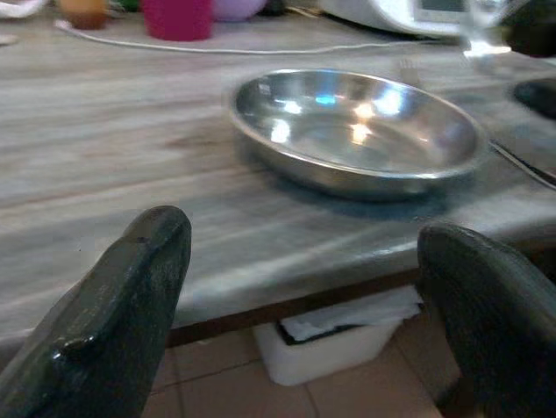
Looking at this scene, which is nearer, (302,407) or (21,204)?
(21,204)

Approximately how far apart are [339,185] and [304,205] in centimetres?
2.1

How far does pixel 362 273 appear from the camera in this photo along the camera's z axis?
16.4cm

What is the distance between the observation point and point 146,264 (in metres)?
0.070

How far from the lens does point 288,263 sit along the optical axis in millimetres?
151

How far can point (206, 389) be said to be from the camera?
82.4 cm

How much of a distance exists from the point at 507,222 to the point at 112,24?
19.78 inches

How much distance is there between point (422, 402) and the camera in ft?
2.738

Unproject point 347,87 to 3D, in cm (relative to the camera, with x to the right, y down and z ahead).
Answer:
(5.3, -9.3, 27.0)

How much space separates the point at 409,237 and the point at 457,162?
0.245 ft

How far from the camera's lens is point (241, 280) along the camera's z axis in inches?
5.62

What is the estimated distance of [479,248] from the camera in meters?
0.077

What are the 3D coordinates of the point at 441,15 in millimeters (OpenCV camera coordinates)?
(256, -303, 549)

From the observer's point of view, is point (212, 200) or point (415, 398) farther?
point (415, 398)

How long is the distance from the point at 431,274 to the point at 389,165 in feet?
0.469

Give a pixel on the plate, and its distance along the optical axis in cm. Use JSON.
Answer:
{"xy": [356, 121], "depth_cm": 26.2}

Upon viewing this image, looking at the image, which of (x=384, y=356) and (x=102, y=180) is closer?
(x=102, y=180)

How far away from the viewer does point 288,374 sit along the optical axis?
0.781 m
